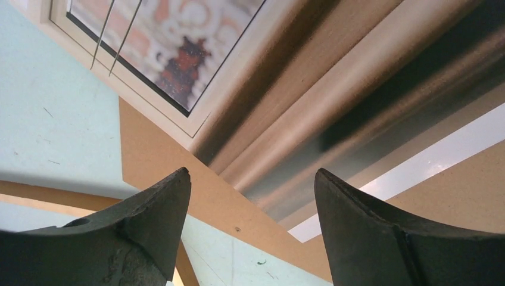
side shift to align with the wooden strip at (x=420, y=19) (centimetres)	7 to the right
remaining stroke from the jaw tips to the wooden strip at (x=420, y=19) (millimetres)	32
